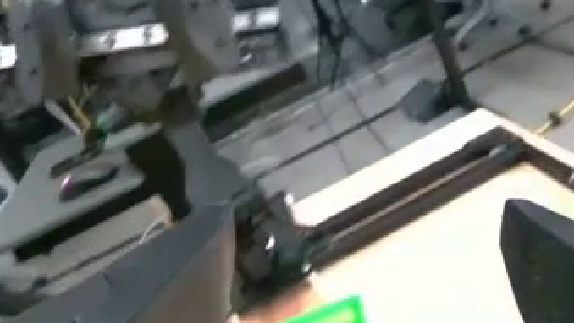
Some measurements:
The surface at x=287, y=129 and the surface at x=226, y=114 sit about 242.3 cm from each other.
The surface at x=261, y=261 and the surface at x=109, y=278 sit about 62.2 cm from each other.
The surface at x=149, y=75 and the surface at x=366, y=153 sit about 247.7 cm from each other.
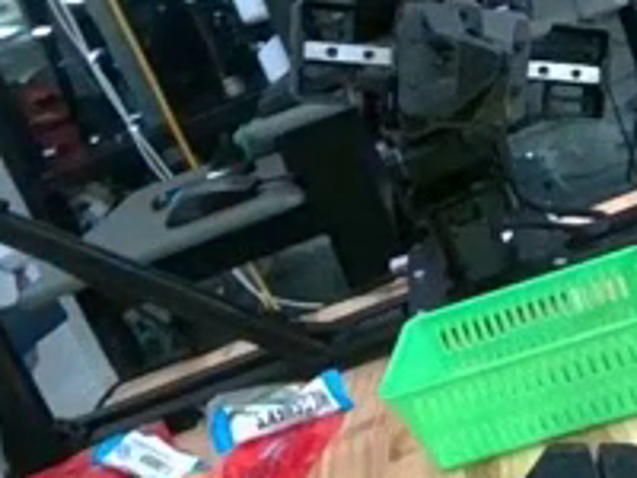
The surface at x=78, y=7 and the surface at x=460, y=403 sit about 368.3 cm from each other.
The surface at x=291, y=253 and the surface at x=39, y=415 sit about 52.9 cm from each other.
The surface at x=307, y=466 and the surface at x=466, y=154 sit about 24.4 cm from each other.
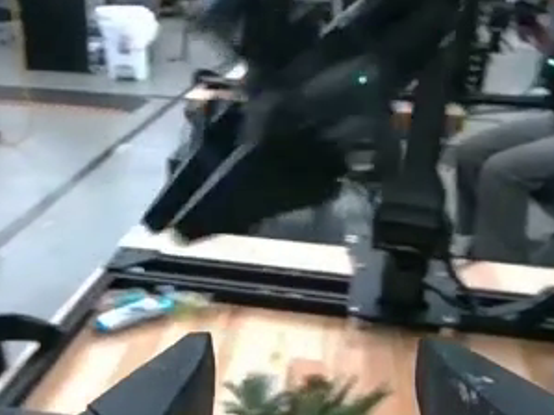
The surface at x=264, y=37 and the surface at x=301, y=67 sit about 2.4 cm from each other.
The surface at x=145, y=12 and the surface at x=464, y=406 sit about 563.8 cm from each other.
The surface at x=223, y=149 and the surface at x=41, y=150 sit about 386.2 cm from each other.
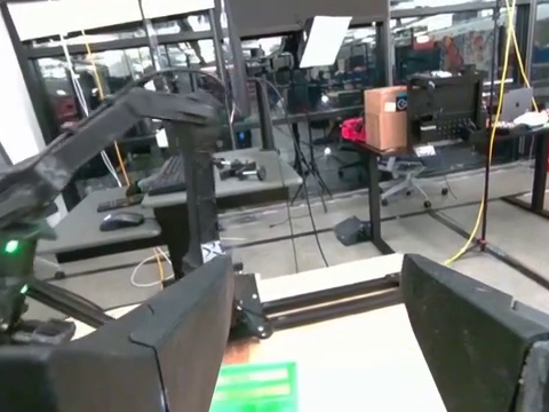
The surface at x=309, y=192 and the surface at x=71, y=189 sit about 228.7 cm from each other.
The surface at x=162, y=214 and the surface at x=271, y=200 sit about 30.8 cm from each other.
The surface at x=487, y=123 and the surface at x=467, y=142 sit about 20.5 cm from each other.
